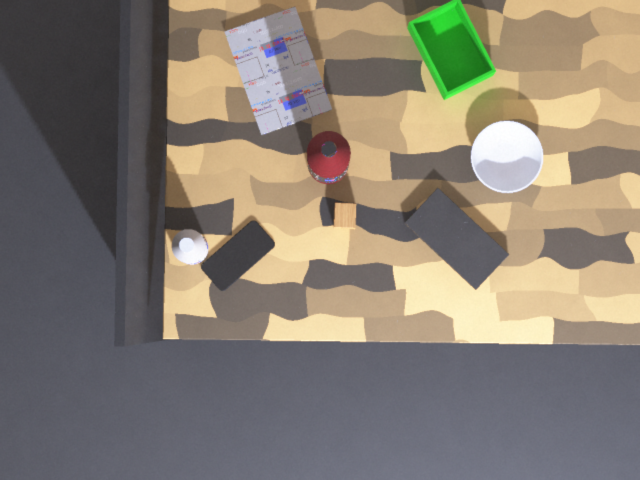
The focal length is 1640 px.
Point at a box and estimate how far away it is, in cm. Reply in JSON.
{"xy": [456, 238], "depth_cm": 346.0}
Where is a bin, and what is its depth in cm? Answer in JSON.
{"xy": [451, 48], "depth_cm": 350.2}
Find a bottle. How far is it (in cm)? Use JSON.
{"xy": [189, 246], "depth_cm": 334.1}
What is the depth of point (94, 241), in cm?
409.8
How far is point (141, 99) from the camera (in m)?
3.366
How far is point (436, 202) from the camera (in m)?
3.463
